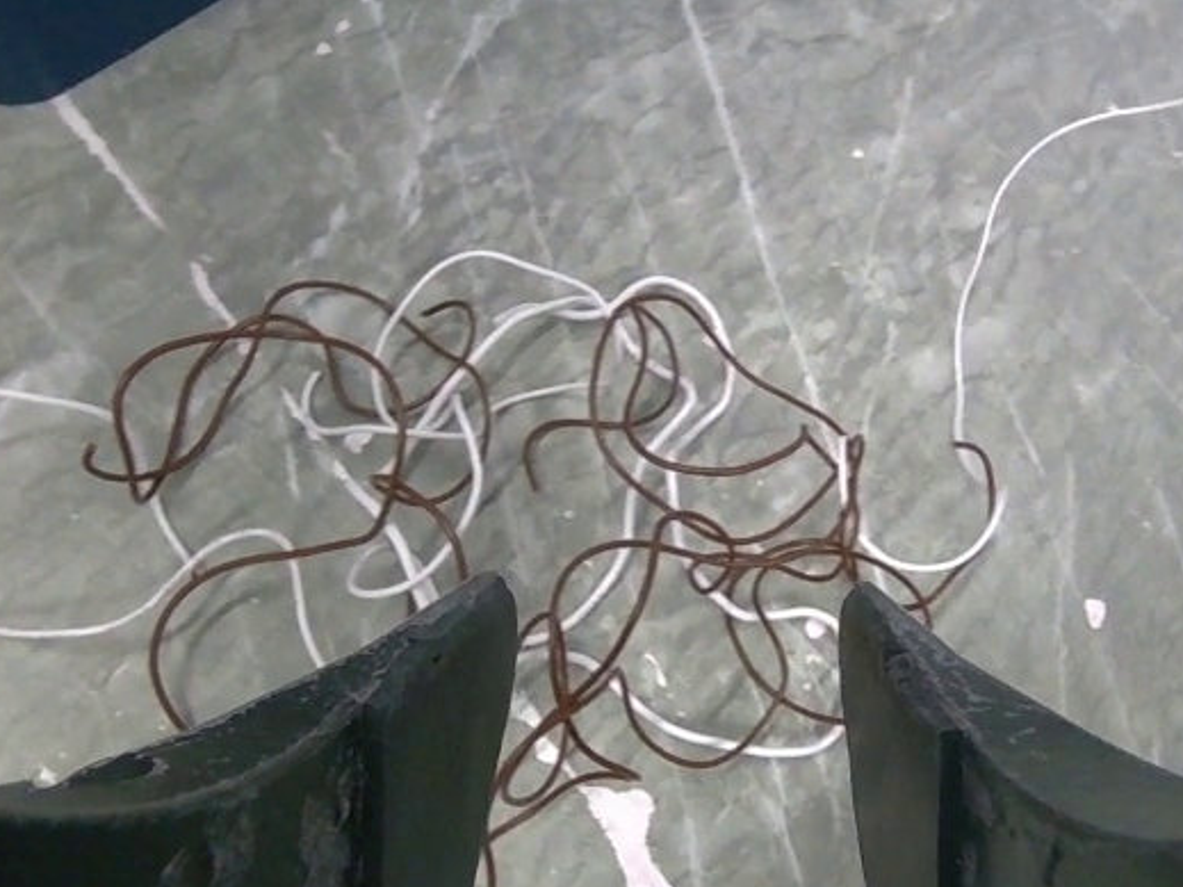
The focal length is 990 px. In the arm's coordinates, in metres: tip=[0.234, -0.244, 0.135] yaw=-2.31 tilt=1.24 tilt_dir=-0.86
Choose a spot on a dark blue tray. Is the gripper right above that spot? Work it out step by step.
Dark blue tray: at (17, 5)
Spot straight below the gripper: (525, 689)
Error right in the picture ≈ -0.138 m
Error up in the picture ≈ 0.146 m
Picture right, in the arm's axes = (cos(yaw), sin(yaw)) = (cos(-2.31), sin(-2.31)) = (-0.674, -0.739)
Picture up, in the arm's axes = (-sin(yaw), cos(yaw)) = (0.739, -0.674)
Move = error right × picture right + error up × picture up = -0.138 × (-0.674, -0.739) + 0.146 × (0.739, -0.674) = (0.201, 0.004) m
New position = tip + move = (0.234, -0.244) + (0.201, 0.004) = (0.435, -0.240) m
Distance to move = √(0.201² + 0.004²) = 0.201 m
Lined up (within 0.02 m)? 0.201 ≥ 0.02, so no
